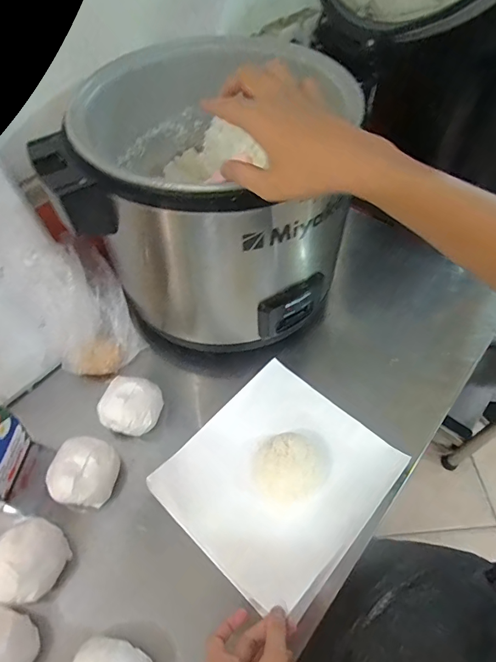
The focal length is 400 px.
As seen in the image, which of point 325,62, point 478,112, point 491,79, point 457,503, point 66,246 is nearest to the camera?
point 325,62

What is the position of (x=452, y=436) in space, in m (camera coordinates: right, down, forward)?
(0.664, 0.341, 1.308)

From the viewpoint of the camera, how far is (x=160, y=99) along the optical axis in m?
0.607

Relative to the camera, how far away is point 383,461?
0.554 metres

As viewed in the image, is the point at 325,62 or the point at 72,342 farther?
the point at 72,342

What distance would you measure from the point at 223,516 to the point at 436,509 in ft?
3.427

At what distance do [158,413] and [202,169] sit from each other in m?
0.404

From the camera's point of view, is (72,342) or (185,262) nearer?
(185,262)

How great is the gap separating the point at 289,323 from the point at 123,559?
0.383 metres

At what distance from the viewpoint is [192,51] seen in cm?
56.6

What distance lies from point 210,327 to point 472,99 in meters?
0.636

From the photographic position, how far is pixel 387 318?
0.692 m

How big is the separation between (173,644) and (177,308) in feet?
1.375

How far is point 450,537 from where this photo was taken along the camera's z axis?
124.4cm

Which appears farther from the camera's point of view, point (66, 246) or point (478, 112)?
point (478, 112)

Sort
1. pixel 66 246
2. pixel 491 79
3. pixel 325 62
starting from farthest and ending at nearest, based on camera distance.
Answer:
1. pixel 491 79
2. pixel 66 246
3. pixel 325 62

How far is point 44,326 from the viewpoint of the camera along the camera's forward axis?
603 millimetres

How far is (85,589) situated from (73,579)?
0.021m

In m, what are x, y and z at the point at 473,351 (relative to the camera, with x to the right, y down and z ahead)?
(0.367, 0.033, 0.655)

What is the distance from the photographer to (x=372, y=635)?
40.9 cm

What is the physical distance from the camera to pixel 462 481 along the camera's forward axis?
4.382 ft

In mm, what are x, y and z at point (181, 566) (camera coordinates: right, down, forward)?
(-81, 290, 495)

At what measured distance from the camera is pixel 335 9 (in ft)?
1.731
